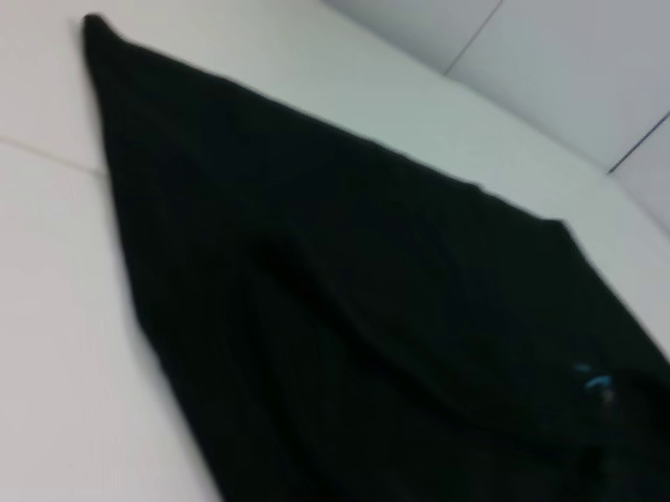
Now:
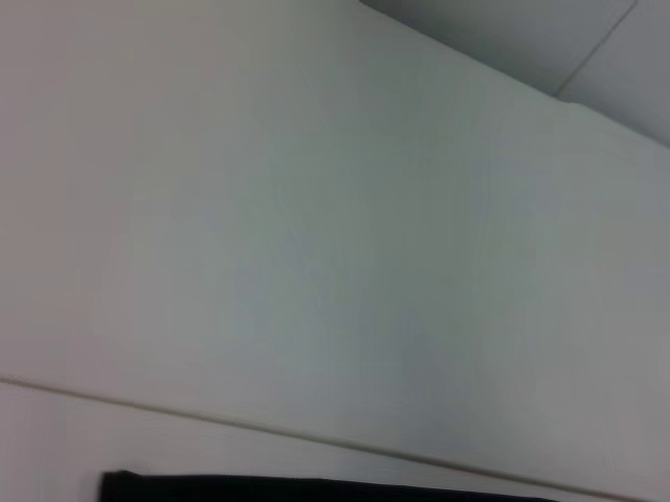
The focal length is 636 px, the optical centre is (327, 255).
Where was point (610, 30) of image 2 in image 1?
[485, 20]
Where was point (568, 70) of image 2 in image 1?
[451, 55]
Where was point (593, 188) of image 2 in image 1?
[481, 140]
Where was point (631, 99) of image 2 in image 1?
[502, 86]
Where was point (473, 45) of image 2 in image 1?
[371, 23]
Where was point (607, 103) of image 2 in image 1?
[482, 88]
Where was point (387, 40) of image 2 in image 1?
out of view
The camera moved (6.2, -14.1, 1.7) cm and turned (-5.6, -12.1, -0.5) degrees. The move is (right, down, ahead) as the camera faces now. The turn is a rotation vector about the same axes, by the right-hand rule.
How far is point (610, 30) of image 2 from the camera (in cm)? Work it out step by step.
In image 1: (485, 20)
Lens distortion: small
Corrected for the turn = (485, 20) rotated by (5.6, 12.1, 0.5) degrees = (652, -75)
Disparity in y = -75 − 30 = -105 px
Pixels from centre = -75 − 255 = -330 px
Depth = (focal length × move down − pixels from centre × move ahead) ÷ disparity = (636 × (-14.1) − (-330) × 1.7) ÷ (-105) = (-8967.6 − (-561)) ÷ (-105) = -8406.6 ÷ (-105) = 80.1 cm
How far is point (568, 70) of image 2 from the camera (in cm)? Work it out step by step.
In image 1: (451, 55)
Lens distortion: small
Corrected for the turn = (451, 55) rotated by (5.6, 12.1, 0.5) degrees = (609, -31)
Disparity in y = -31 − 70 = -101 px
Pixels from centre = -31 − 255 = -286 px
Depth = (focal length × move down − pixels from centre × move ahead) ÷ disparity = (636 × (-14.1) − (-286) × 1.7) ÷ (-101) = (-8967.6 − (-486.2)) ÷ (-101) = -8481.4 ÷ (-101) = 84.0 cm
